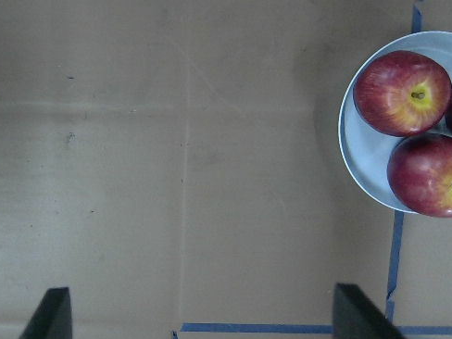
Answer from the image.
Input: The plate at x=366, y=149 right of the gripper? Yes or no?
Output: yes
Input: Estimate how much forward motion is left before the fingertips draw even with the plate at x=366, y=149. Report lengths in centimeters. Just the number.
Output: 28.8
